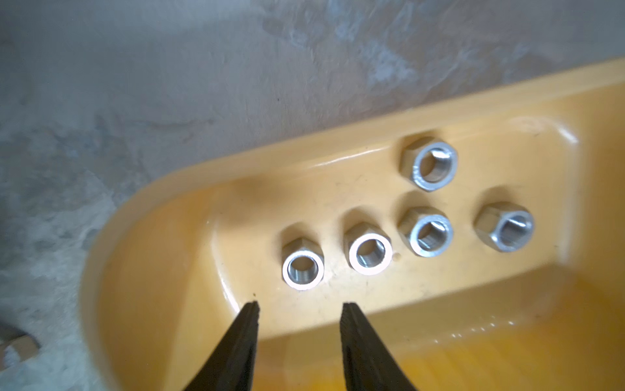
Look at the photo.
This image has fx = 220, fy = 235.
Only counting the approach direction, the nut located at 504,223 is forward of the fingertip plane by 3.7 cm.
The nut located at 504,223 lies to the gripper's right.
